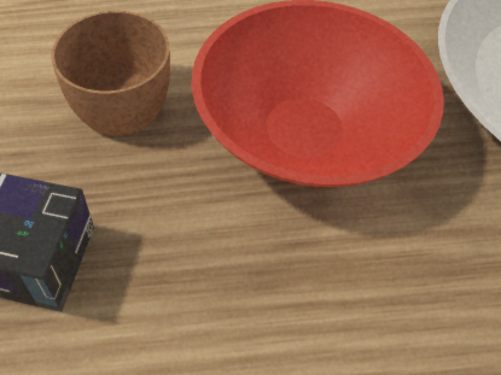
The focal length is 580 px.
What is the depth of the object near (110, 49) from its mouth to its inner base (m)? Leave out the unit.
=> 0.043
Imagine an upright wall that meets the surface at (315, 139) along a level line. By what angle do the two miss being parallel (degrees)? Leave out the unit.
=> 90
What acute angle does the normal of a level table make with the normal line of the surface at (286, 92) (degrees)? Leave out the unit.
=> 36
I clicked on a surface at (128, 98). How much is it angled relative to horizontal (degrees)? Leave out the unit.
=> 89
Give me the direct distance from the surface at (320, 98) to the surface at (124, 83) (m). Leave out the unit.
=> 0.120
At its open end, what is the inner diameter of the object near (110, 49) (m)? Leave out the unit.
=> 0.061
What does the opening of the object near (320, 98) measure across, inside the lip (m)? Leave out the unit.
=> 0.121
